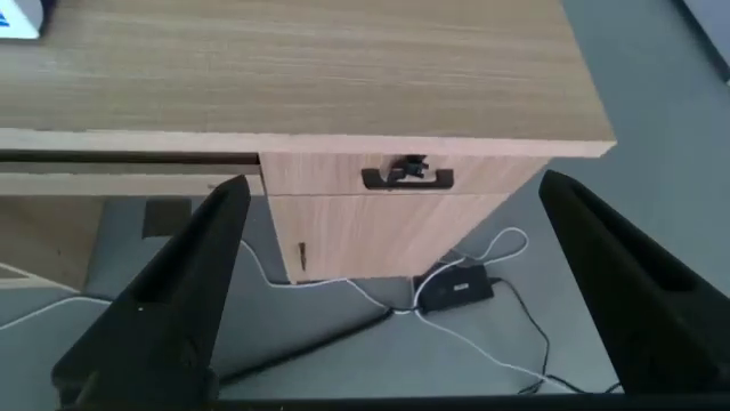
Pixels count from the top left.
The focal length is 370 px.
Question: Please determine whether pixel [327, 325] is closer to the camera than pixel [403, 115].
Answer: Nope.

Question: Give me the depth of pixel [325, 264]. Measure in mm. Digits only.
Answer: 744

Question: Estimate the camera's range to pixel [30, 359]. Measure in mm. Digits only.
Answer: 808

Question: What depth does the camera see pixel [289, 152] at? Measure in mm. Digits only.
Answer: 312

Question: Pixel [502, 71] — depth? Measure in mm. Digits only.
Answer: 335

Question: For the log: distance between pixel [327, 325] and pixel [325, 264]? Measure in mm. Digits only.
Answer: 227

Question: How far from the camera would you say pixel [137, 75] is? Measure in mm. Digits only.
Answer: 297

